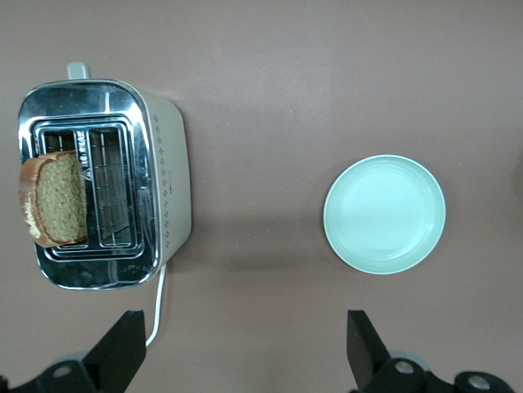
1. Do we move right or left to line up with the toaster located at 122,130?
left
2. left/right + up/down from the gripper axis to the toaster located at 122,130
left: 6.2 in, up: 4.2 in
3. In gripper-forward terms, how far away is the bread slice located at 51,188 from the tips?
approximately 8.4 in
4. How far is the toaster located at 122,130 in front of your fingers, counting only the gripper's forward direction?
approximately 9.2 in
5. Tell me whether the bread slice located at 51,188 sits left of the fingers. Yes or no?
yes
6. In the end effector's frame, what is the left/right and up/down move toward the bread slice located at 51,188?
left: 9.0 in, up: 1.7 in
